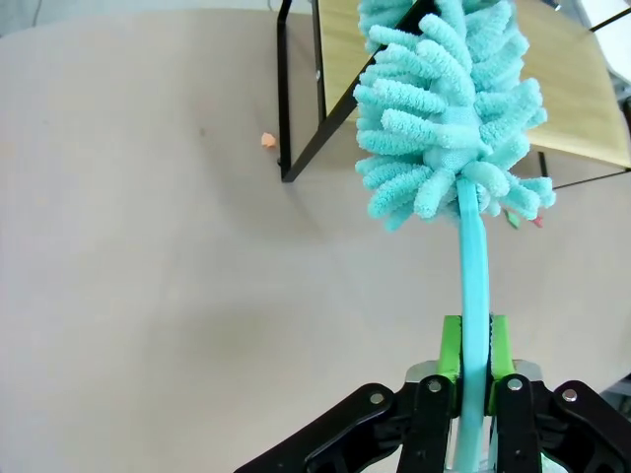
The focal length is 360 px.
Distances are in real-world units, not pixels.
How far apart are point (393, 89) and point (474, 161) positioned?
1.67 inches

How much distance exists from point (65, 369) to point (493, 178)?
1.189 ft

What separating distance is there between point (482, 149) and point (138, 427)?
0.37m

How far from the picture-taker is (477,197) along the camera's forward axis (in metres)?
0.13

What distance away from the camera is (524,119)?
0.409ft

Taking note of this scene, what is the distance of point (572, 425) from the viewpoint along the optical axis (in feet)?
0.25

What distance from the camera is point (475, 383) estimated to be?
106 millimetres

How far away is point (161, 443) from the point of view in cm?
31.0

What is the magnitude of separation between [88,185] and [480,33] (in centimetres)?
33.5

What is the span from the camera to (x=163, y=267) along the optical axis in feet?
1.10

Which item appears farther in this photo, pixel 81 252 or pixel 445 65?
pixel 81 252

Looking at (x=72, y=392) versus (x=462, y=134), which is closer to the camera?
(x=462, y=134)

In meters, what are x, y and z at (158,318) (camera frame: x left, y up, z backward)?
(0.156, -0.076, -0.327)

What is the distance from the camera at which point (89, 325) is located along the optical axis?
0.929 ft

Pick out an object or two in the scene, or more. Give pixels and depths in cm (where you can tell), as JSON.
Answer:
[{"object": "duster", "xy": [448, 114], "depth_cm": 12.7}, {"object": "shelf", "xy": [582, 89]}]

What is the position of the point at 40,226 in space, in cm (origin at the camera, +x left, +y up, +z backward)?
(25.2, 1.4, -26.1)

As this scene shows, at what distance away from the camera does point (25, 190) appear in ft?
0.82

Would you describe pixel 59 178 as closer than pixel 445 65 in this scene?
No
